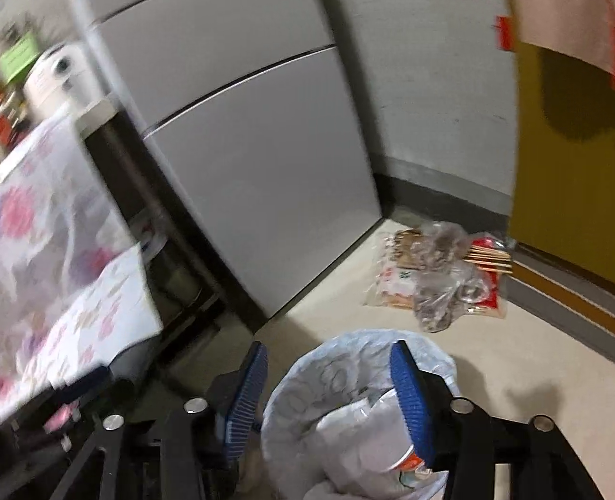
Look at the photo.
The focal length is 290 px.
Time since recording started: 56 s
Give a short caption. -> Gripper reaching over a lined bin
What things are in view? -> Lined bin, plastic packages, grey cabinet, floral cloth, gripper
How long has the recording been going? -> It has been going for 56 seconds.
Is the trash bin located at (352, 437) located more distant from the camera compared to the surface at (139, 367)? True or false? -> true
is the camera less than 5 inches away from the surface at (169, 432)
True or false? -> true
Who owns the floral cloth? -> I can't tell from the photo who owns it.
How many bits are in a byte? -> Eight bits
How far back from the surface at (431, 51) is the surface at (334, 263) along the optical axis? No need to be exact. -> 16 inches
